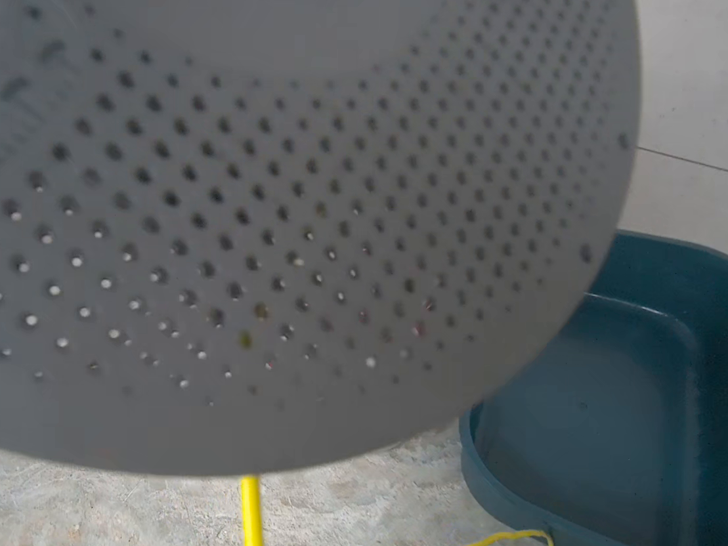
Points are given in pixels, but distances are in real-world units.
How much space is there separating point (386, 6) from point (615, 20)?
6.4 cm

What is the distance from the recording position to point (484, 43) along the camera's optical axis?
4.11 inches

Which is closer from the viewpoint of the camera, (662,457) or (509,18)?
(509,18)

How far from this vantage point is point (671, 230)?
1.695 ft

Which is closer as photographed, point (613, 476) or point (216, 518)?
point (216, 518)

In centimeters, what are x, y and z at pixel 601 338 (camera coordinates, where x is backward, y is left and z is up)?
(-43.3, -19.2, -5.6)

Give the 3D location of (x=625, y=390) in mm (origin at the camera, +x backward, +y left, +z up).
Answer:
(-401, -196, -90)

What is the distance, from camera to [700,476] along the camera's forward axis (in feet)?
1.16

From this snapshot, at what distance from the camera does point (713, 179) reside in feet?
1.57

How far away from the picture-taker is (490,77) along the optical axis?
0.10m

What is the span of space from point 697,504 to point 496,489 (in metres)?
0.15

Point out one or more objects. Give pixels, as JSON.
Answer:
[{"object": "cable", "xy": [251, 515]}, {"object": "flange", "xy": [189, 208]}]

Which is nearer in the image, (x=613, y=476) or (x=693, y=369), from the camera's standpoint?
(x=613, y=476)

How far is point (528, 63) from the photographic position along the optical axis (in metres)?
0.11

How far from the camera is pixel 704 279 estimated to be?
0.42 meters

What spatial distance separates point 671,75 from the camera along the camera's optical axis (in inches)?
17.91

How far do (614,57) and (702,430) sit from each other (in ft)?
1.12

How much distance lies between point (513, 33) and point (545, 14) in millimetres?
11
